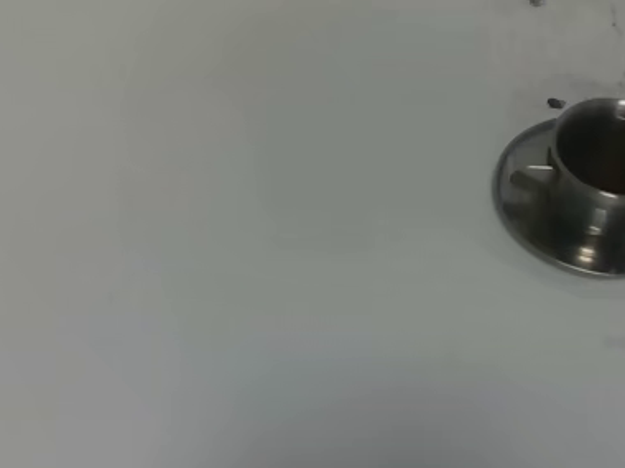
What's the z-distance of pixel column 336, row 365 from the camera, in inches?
It's 15.9 in away.

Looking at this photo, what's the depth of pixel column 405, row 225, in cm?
Estimated at 44.7 cm.

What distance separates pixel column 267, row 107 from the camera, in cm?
49.1 cm from the camera.

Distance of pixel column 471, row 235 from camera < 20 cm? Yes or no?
no

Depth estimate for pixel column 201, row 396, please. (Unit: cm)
Somewhere near 39.7 cm.

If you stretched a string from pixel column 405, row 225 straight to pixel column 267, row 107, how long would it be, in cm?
Roughly 9.6 cm in a straight line.

